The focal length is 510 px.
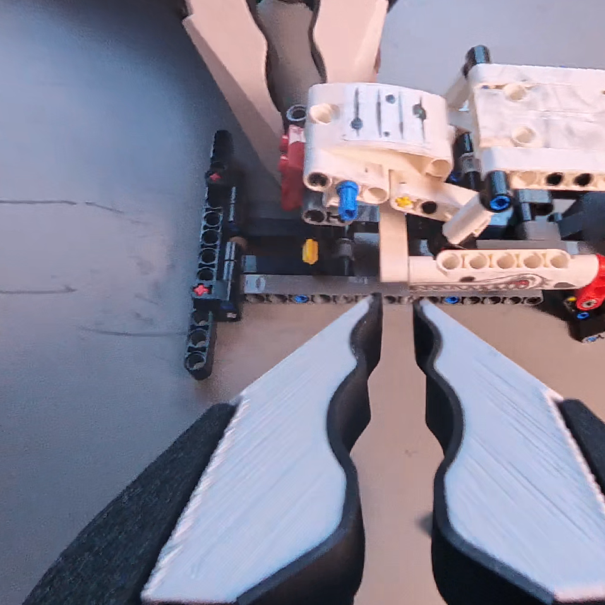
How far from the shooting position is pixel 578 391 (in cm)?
18.5

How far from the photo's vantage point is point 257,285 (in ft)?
0.622

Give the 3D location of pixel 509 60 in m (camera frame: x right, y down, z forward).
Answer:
(0.117, -0.133, 0.280)

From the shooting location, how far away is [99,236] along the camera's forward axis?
208 millimetres

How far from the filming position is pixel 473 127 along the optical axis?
0.139m

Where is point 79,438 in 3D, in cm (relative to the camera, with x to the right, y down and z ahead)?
(-6.7, 4.4, 17.2)

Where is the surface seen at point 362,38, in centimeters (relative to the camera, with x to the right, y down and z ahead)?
(2.2, -8.4, 17.4)

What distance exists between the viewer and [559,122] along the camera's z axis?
0.135 metres

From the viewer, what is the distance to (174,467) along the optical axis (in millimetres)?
85

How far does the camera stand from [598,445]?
76 millimetres

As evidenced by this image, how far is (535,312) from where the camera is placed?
0.203m

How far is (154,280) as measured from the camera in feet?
0.658

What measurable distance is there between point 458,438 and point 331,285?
4.32 inches
